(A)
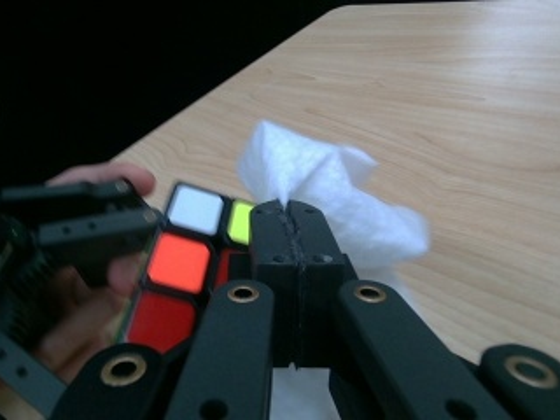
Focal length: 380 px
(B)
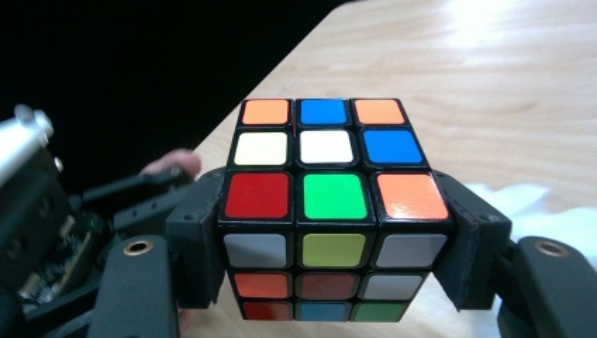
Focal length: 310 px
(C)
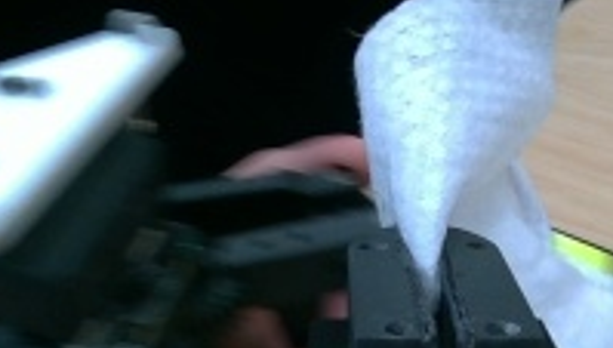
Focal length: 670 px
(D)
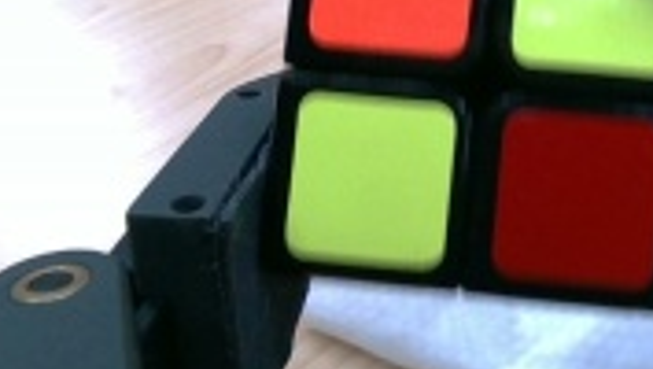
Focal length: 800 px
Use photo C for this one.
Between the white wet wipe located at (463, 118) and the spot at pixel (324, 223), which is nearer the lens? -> The white wet wipe located at (463, 118) is closer.
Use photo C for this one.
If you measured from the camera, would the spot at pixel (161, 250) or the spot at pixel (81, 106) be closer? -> The spot at pixel (81, 106) is closest.
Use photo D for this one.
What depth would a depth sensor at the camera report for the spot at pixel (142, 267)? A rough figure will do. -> 0.08 metres or so.
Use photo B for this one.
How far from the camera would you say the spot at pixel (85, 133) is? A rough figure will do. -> Somewhere near 0.81 metres.
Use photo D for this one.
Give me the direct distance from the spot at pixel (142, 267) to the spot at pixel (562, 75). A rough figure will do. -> ~0.04 metres
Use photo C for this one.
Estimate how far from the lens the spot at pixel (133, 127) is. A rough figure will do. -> Roughly 0.15 metres from the viewpoint.
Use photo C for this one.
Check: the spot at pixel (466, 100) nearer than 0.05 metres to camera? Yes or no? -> No
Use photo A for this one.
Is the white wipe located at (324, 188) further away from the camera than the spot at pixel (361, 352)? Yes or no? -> Yes
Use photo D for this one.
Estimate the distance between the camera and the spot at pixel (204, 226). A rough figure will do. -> Looks like 0.08 metres.
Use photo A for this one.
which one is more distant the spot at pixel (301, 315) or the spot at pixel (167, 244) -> Probably the spot at pixel (167, 244).
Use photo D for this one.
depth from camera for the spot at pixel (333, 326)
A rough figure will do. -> Approximately 0.21 metres.
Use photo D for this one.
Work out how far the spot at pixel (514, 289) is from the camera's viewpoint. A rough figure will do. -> Around 0.08 metres.
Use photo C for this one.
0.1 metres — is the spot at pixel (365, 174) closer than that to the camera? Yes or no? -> No
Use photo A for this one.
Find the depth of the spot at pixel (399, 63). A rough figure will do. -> It's about 0.39 metres away.
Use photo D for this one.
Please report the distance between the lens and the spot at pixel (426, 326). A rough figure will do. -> Around 0.21 metres.
